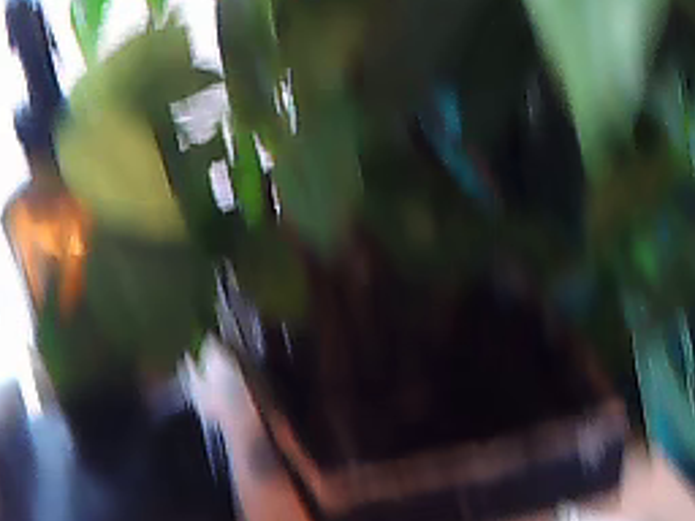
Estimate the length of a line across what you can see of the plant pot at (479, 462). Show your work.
True size ≈ 13.7 cm
Opposite edges: (261, 419), (626, 445)
Size in pixels = √((626 - 261)² + (445 - 419)²) = 366 px
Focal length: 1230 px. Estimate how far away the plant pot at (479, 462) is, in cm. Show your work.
Distance = focal length × true size / size in pixels = 1230 × 13.7 / 366 = 46.0 cm
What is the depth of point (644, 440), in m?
0.505
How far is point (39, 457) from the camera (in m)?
0.494
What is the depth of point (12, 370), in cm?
55.3
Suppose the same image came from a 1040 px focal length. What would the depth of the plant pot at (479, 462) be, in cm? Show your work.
Distance = focal length × true size / size in pixels = 1040 × 13.7 / 366 = 38.9 cm
